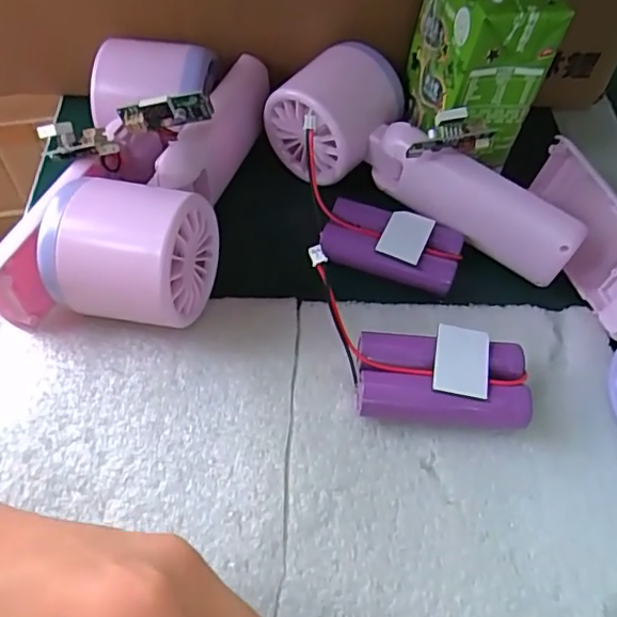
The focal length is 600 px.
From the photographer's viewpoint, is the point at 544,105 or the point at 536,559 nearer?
the point at 536,559

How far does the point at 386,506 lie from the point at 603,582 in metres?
0.080

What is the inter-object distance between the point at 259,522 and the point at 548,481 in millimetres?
112

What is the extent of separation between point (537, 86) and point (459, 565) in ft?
0.684

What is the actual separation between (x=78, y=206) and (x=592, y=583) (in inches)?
9.44

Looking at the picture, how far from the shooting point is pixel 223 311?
0.885ft

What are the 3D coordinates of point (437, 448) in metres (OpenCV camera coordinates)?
(0.051, 0.056, 0.237)

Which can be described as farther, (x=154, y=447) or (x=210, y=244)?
(x=210, y=244)

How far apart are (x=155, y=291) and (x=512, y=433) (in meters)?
0.152

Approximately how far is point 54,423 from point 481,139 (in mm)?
220

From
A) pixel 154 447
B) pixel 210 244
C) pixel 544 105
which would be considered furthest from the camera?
pixel 544 105

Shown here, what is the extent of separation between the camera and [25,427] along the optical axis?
0.233 m

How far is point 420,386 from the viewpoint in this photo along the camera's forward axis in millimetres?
231

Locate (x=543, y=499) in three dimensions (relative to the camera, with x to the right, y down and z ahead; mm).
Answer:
(90, 73, 228)

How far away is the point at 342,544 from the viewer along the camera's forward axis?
8.42 inches

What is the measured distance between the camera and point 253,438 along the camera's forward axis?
9.16 inches

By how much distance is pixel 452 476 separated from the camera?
0.231 metres

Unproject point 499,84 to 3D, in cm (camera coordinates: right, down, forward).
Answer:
(8.6, -10.1, 27.0)

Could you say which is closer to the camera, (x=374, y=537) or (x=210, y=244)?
(x=374, y=537)

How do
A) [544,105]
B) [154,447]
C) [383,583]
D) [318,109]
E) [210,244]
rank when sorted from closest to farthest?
[383,583]
[154,447]
[210,244]
[318,109]
[544,105]

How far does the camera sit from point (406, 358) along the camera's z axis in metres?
0.241

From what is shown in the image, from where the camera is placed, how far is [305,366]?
0.830 ft

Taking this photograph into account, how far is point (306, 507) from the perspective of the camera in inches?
8.64
